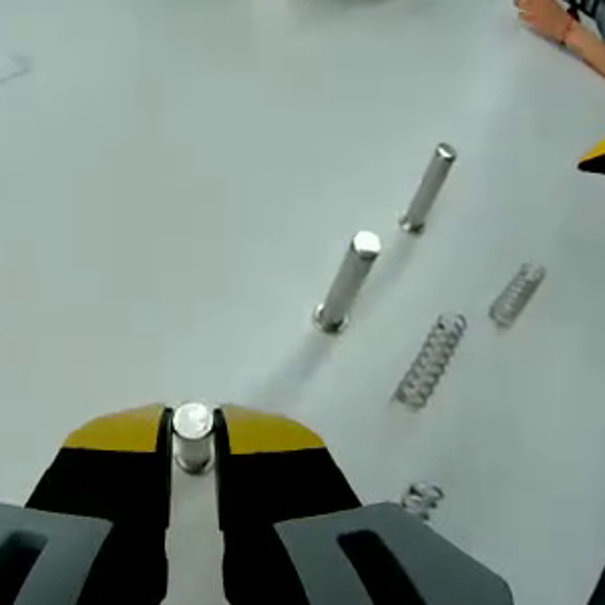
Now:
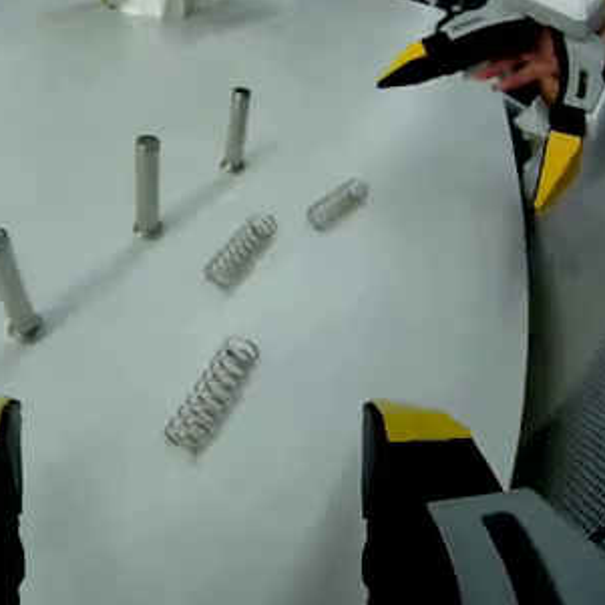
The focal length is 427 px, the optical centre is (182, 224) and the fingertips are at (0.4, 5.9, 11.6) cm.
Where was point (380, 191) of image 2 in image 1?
[553, 276]
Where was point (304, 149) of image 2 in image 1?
[478, 202]
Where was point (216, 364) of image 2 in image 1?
[405, 502]
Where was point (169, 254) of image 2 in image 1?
[351, 353]
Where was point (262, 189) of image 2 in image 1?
[444, 260]
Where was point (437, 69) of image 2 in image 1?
out of view
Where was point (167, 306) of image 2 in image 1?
[359, 428]
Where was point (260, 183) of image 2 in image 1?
[441, 250]
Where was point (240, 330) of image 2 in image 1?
[427, 462]
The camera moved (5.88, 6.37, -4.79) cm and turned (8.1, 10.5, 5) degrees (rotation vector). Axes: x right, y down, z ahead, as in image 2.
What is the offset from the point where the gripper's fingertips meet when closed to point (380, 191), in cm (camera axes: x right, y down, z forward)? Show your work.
Same point in image 1: (553, 276)
Lens distortion: large, but it has little effect on this depth
Corrected for the turn = (553, 276) rotated by (-8.1, -10.5, -5) degrees = (444, 302)
Parallax in y = 302 − 191 = 111 px
Pixels from centre = 302 − 224 = 78 px
Depth = (focal length × move down − pixels from centre × move ahead) ÷ parallax = (427 × 6.37 − 78 × (-4.79)) ÷ 111 = (2719.99 − (-373.62)) ÷ 111 = 3093.61 ÷ 111 = 27.9 cm
Right of the camera ≈ 14.1 cm
Down from the camera ≈ -2.3 cm
From the fingertips = (right, down, depth) − fingertips = (14.1, -2.3, 27.9) − (0.4, 5.9, 11.6) = (13.7, -8.2, 16.3) cm
Would the fingertips close on that exact spot? no
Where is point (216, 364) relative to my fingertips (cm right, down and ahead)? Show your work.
Same point in image 1: (405, 502)
Lens distortion: too large to triangulate
Estimated depth ≈ 17.5 cm
Right of the camera ≈ 1.4 cm
Down from the camera ≈ 6.0 cm
From the fingertips = (right, down, depth) − fingertips = (1.4, 6.0, 17.5) − (0.4, 5.9, 11.6) = (1.0, 0.1, 5.9) cm
Would the fingertips close on that exact spot? no
